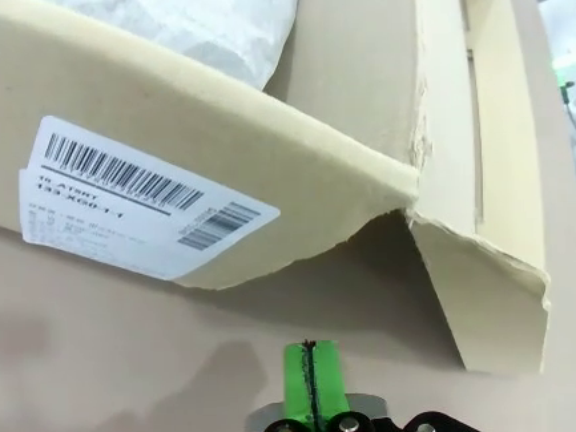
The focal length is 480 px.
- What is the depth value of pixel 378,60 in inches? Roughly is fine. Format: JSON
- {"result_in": 5}
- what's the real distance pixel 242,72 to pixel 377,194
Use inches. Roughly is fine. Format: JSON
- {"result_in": 2}
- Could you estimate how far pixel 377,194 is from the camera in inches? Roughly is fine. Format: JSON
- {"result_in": 3}
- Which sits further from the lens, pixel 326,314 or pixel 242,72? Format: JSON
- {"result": "pixel 326,314"}
